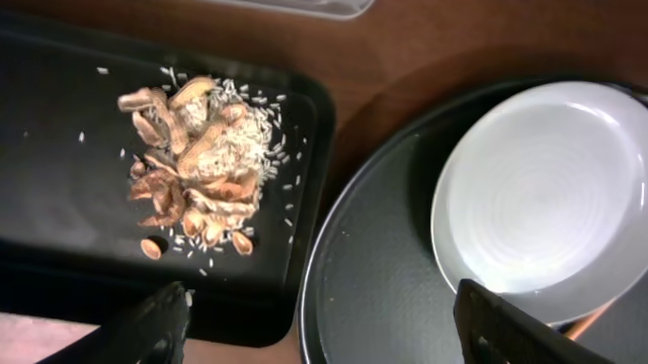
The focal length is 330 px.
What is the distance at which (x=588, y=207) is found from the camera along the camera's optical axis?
0.27 metres

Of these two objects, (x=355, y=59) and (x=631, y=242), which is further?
(x=631, y=242)

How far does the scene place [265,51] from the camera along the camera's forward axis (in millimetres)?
233

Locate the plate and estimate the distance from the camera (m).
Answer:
[548,202], 0.264 m

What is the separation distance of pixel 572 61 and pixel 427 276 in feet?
0.66

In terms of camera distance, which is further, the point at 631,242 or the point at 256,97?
the point at 631,242

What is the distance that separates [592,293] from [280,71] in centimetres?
30.7

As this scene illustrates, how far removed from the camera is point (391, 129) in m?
0.25

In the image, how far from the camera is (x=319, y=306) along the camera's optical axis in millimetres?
271

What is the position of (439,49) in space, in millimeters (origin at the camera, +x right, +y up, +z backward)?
(85, 99, -240)

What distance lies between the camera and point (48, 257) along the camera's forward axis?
9.76 inches

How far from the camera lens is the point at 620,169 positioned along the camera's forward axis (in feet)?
0.84

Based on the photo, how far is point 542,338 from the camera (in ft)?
0.20

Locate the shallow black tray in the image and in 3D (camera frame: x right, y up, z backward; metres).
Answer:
[61,182], at (-0.192, 0.000, -0.238)

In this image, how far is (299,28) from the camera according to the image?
0.23 m

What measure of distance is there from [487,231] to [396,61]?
153mm

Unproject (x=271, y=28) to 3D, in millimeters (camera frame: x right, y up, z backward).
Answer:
(-37, 109, -230)

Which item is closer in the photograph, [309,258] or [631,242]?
[309,258]

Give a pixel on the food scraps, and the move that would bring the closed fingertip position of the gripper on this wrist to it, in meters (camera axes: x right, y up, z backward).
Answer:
[197,157], offset (-0.085, 0.051, -0.129)

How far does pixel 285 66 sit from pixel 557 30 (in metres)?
0.20
